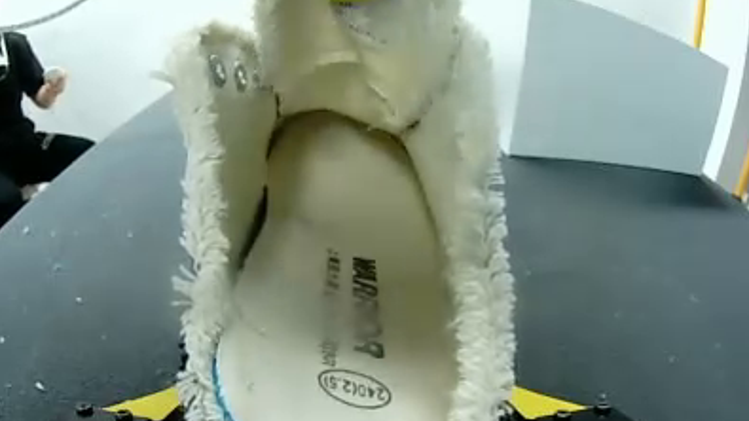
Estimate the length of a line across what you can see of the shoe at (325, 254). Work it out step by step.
Physical size ~ 7.1 cm
Edges: (193, 259), (504, 248)
Apparent size = sqrt((504 - 193)**2 + (259 - 248)**2) = 311 px
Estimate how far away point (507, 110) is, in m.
0.297
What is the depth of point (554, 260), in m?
0.186
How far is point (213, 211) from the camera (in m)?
0.092
